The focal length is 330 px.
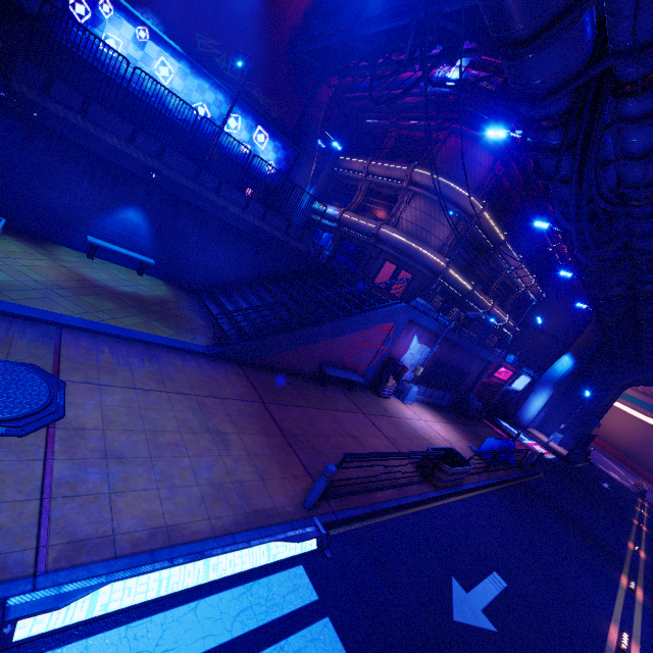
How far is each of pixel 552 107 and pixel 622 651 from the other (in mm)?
13642

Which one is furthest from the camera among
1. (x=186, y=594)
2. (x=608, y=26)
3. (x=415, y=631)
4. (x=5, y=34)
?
(x=5, y=34)

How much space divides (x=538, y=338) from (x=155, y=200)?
39.1 meters

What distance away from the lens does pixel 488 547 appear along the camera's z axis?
371 inches

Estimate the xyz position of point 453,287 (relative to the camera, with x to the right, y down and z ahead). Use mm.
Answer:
(10474, -3239, 26922)

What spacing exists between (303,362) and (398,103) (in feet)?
68.1

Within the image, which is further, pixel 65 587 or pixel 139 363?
pixel 139 363

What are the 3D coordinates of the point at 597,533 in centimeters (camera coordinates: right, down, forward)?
(1292, 985, 1557)

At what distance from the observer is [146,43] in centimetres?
1575

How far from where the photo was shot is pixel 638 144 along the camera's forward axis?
862 centimetres

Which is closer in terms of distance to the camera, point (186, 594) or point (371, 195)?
point (186, 594)

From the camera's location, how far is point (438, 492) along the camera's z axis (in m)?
10.5

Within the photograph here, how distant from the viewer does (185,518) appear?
17.0ft

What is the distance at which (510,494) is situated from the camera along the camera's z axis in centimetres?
1423

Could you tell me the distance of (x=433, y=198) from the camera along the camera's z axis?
23.2 metres

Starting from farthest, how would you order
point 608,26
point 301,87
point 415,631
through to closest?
point 301,87 > point 608,26 > point 415,631

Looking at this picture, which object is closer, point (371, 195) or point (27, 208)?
point (27, 208)

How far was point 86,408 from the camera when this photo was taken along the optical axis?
6.14 meters

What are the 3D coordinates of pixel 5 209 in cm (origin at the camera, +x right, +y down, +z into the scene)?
(-1096, -399, 1115)

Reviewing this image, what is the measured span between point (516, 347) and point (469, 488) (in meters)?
31.0

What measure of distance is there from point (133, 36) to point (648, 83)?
20.0 metres

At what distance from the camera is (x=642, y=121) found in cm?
783

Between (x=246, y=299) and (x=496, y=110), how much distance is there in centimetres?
1747
